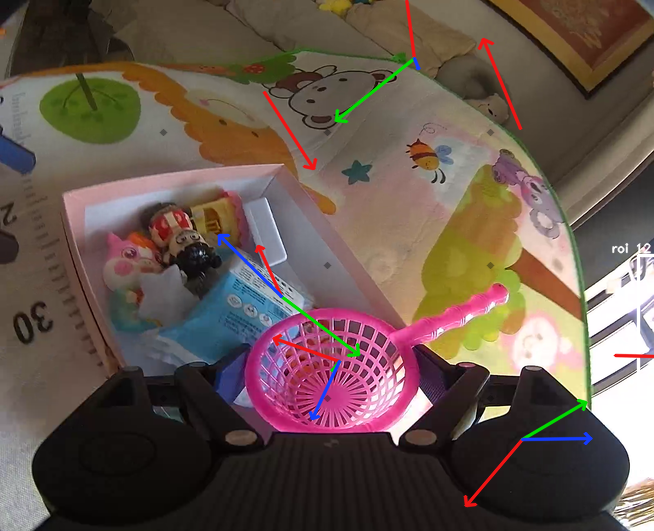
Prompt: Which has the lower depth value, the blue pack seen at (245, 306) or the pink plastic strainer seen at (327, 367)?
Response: The pink plastic strainer is nearer the lens.

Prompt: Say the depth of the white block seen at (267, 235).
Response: Around 20.4 cm.

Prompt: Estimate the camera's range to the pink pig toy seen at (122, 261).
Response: The pink pig toy seen at (122, 261) sits about 15.9 cm away.

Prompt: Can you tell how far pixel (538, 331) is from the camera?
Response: 31.2 cm from the camera.

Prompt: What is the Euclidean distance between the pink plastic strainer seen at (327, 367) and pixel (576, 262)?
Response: Approximately 41.4 cm.

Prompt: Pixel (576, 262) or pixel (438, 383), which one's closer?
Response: Pixel (438, 383), by the look of it.

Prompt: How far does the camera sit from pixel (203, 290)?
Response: It's roughly 17.4 cm from the lens.

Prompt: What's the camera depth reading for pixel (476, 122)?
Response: About 44.6 cm from the camera.

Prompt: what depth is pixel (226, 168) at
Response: 21.6 cm or so.

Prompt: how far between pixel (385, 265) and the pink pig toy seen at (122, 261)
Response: Straight line: 29.2 cm.

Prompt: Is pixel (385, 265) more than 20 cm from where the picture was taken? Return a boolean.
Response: True

